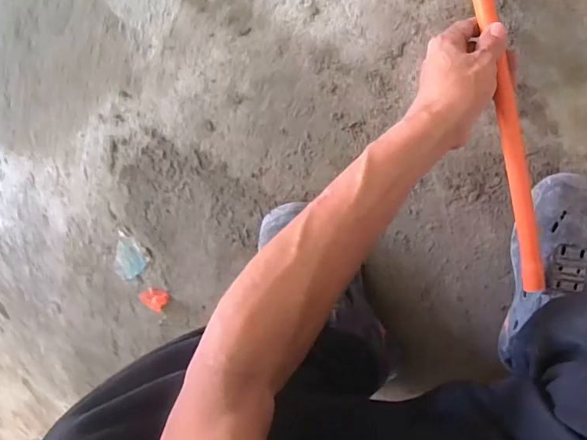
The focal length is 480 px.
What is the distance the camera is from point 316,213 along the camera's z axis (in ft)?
1.109

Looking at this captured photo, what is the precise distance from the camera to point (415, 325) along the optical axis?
1.984 feet

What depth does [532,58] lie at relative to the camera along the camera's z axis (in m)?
0.430

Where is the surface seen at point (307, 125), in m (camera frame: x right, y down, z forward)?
(0.013, -0.108, 0.547)

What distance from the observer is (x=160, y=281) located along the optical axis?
0.727 metres

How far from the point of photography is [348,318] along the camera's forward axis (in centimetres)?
55.2

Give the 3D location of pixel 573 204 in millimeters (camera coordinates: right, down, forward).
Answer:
(283, -20, 431)

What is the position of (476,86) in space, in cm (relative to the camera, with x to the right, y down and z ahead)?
(13.7, -10.7, 34.5)

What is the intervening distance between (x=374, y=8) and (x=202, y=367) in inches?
15.16

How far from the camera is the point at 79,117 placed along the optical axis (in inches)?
26.60

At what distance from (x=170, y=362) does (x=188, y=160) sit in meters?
0.302

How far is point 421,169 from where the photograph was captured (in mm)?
347

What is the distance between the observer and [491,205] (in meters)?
0.500

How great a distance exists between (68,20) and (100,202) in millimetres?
284

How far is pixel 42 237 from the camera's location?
81.6cm
